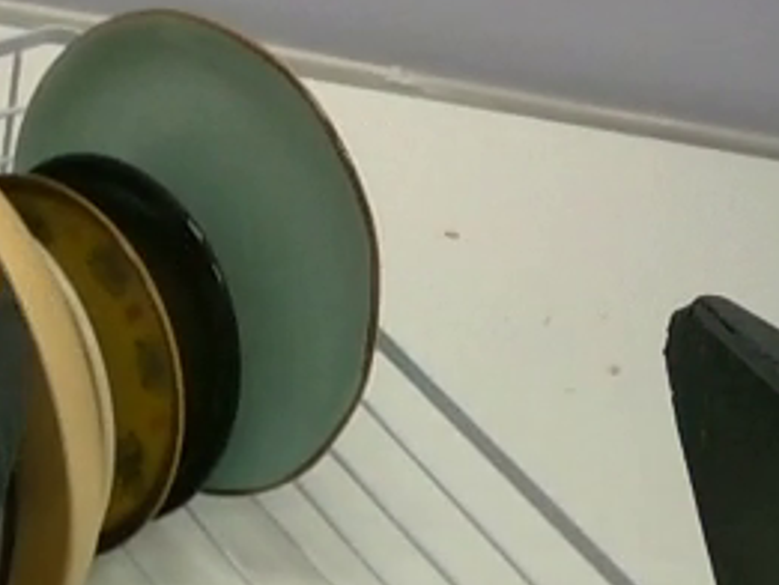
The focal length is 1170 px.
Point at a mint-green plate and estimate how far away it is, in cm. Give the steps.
Pixel: (162, 91)
Edge pixels: (103, 26), (342, 429)
Size in the image = sqrt((342 - 103)^2 + (429 - 26)^2) = 469 px
Actual size: about 18.6 cm
Depth = focal length * actual size / size in the image = 1170 * 18.6 / 469 = 46.4 cm
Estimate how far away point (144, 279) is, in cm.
41.1
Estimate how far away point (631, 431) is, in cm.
65.4
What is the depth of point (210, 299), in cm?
43.0
